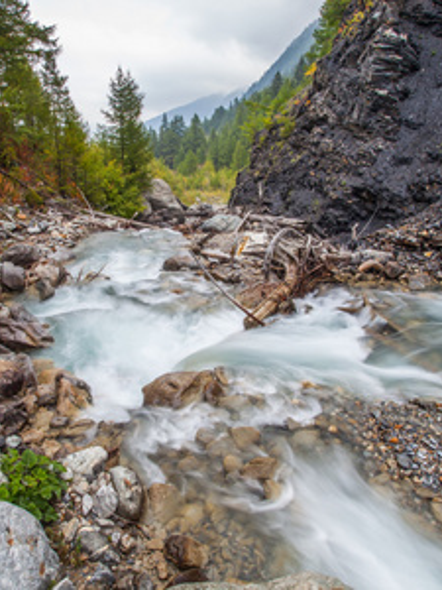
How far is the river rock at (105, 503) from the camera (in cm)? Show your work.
Edge pixels: (105, 483), (105, 518)
Real size ≈ 33.4 cm
Apparent size = 518 - 483 = 35 px
Focal length ≈ 320 px
Depth = focal length · real size / apparent size = 320 · 33.4 / 35 = 305.4 cm
